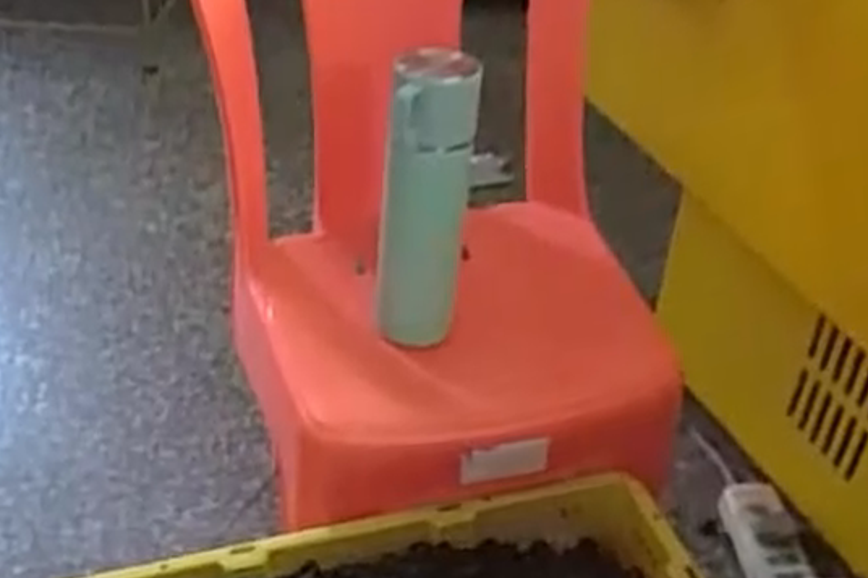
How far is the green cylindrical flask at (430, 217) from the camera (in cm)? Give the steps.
Edge pixels: (440, 48), (413, 348)
True span ≈ 23.9 cm
Apparent span = sqrt((440 - 413)^2 + (348 - 48)^2) = 301 px
Focal length ≈ 1200 px
Distance from the camera = focal length * true span / apparent span = 1200 * 23.9 / 301 = 95.3 cm
